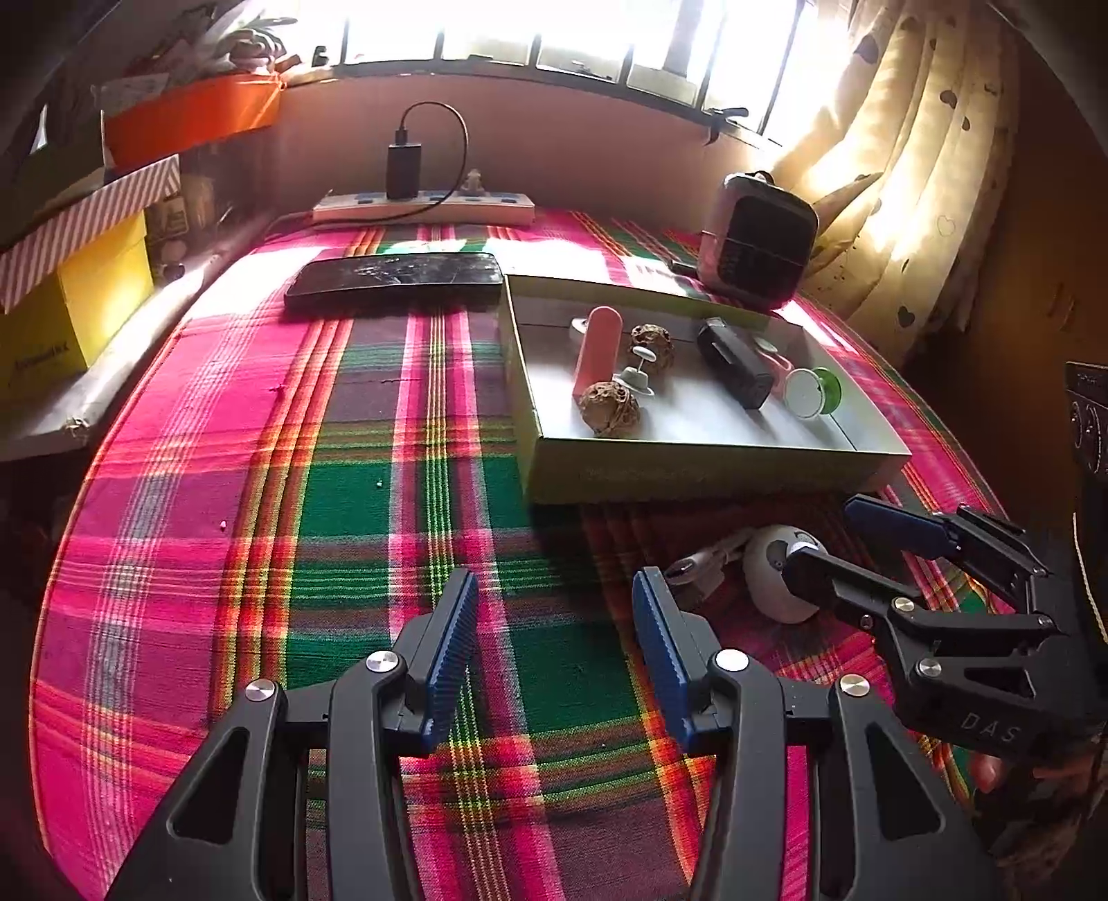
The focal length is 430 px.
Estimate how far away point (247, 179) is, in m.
0.360
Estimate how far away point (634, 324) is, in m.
0.274
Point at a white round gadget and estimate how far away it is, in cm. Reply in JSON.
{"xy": [767, 549], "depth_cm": 15.5}
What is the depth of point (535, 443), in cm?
14.3
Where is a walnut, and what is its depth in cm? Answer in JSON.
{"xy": [609, 408], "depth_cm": 18.3}
